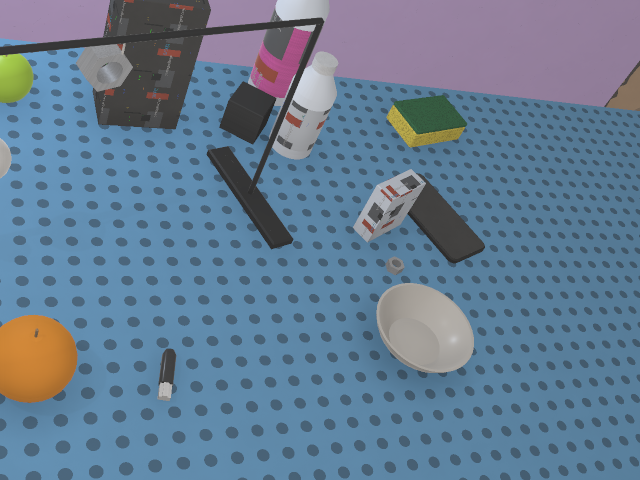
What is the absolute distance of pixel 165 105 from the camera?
100.8 centimetres

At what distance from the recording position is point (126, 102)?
0.987 metres

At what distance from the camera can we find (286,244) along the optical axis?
977 mm

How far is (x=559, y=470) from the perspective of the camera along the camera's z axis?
0.903 m

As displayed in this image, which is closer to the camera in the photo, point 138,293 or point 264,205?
point 138,293

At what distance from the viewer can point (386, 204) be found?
0.984m

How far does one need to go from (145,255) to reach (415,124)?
18.31 inches

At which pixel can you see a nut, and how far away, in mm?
(396, 263), 1019 mm

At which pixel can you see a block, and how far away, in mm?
[247, 112], 1044 mm

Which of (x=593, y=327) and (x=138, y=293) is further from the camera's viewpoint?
(x=593, y=327)

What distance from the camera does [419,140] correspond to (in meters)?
1.186

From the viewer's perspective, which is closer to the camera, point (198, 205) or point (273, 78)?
point (198, 205)

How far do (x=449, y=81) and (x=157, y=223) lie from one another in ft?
3.358

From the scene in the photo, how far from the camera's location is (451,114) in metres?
1.224

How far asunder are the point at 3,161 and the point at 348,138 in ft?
1.809

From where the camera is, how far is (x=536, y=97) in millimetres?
1902

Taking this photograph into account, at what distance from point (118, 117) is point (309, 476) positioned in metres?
0.490

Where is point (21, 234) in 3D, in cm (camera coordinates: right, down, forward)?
(-31.1, -0.6, 86.0)

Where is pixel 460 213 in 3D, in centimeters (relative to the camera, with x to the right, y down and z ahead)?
(19.3, -3.6, 113.3)
